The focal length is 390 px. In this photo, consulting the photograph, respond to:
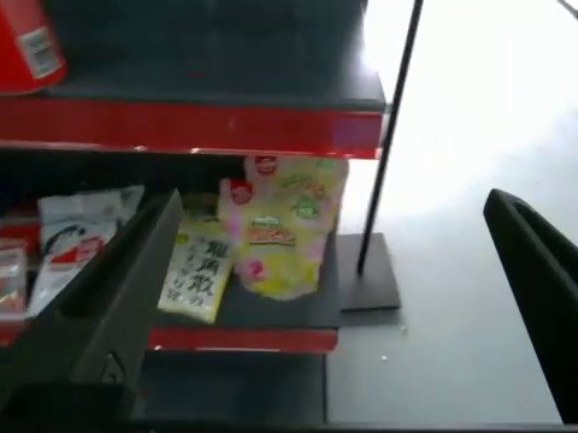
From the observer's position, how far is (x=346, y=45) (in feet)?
1.30

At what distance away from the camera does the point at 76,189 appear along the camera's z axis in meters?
0.82

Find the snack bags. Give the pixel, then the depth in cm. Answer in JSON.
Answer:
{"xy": [278, 223], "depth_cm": 58.1}

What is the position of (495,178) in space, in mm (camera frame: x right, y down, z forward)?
(853, -156, 1605)

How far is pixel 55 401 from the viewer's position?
6.3cm

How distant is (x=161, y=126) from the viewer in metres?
0.33

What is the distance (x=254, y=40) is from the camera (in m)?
0.40

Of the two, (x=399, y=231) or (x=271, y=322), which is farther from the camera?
(x=399, y=231)

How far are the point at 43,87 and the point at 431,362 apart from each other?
3.798ft

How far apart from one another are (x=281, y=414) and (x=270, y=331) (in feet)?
1.36

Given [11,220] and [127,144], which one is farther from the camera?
[11,220]

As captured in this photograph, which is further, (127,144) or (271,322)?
(271,322)

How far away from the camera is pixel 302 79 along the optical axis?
347mm

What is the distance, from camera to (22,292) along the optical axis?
66.1 cm

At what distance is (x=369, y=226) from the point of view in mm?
1100

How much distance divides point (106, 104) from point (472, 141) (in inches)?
68.14

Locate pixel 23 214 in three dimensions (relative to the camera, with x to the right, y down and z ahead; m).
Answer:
(-0.504, -0.003, 0.763)

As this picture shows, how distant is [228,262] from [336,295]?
196 mm
